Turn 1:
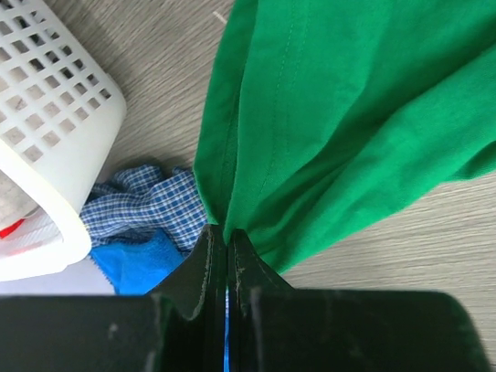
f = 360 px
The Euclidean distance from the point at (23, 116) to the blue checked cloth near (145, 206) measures 10 centimetres.
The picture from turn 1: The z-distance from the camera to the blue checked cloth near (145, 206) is 24 centimetres.
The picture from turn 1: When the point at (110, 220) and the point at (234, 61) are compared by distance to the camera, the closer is the point at (234, 61).
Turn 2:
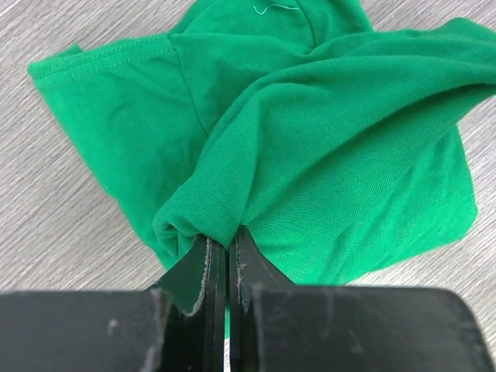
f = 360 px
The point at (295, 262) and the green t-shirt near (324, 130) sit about 6 centimetres from each other.
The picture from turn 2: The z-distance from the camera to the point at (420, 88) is 13 centimetres.
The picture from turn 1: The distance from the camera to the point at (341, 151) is 19 centimetres.
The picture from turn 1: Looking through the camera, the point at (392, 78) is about 17 centimetres away.
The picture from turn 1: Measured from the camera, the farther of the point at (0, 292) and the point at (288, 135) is the point at (0, 292).
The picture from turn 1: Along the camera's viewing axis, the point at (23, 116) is 16 centimetres out.
